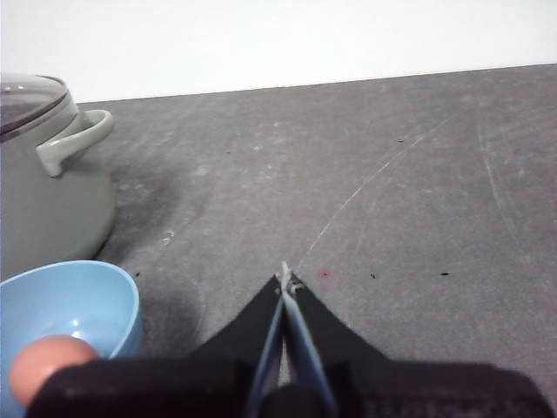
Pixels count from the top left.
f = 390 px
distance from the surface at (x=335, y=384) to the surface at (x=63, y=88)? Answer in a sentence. I'd say 36.1 centimetres.
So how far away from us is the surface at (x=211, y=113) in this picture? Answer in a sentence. It's about 67.2 centimetres away.
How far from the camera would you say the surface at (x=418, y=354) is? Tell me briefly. About 24.5 centimetres.
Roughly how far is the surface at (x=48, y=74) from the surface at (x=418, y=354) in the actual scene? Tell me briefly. Looks like 85.3 centimetres.
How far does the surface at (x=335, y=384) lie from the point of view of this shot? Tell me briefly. 6.7 centimetres or so.
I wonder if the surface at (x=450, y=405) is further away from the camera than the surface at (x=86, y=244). No.
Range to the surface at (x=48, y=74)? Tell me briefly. About 78.5 centimetres from the camera.
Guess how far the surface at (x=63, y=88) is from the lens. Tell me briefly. Close to 33.7 centimetres.
